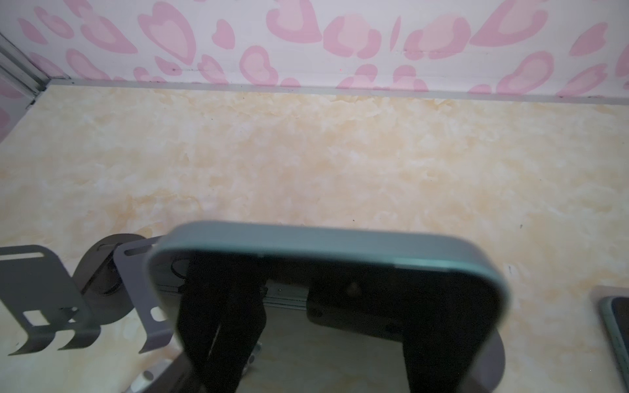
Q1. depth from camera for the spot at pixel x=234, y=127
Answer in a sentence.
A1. The distance from the camera to the spot at pixel x=234, y=127 is 0.300 m.

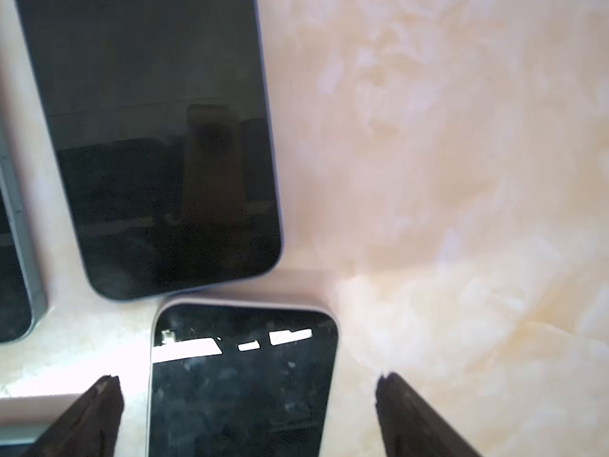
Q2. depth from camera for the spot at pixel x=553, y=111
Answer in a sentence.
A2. The distance from the camera to the spot at pixel x=553, y=111 is 0.145 m.

